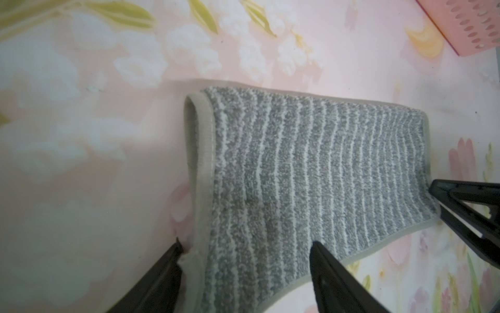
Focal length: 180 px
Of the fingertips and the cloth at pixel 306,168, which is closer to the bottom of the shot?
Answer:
the fingertips
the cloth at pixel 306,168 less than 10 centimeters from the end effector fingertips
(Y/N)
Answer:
Y
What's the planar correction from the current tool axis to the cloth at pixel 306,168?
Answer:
4.2 centimeters to the right, then 2.2 centimeters up
